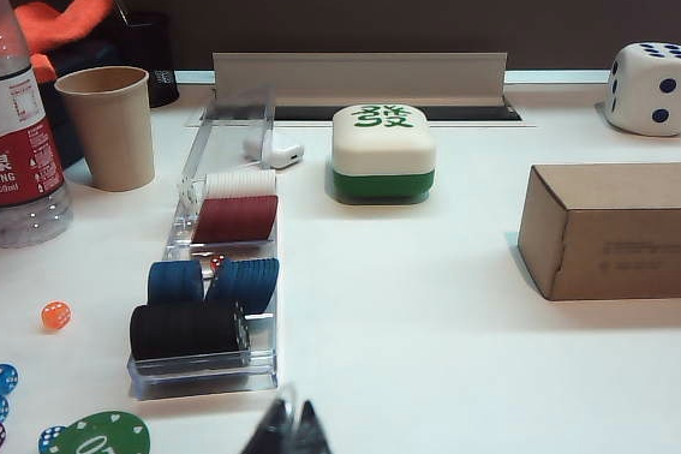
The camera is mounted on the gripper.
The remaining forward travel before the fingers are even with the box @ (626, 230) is 21.7 cm.
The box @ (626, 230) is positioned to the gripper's right.
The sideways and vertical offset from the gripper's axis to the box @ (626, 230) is 17.6 cm to the right and 9.3 cm down.
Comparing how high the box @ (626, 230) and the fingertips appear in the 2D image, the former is higher.
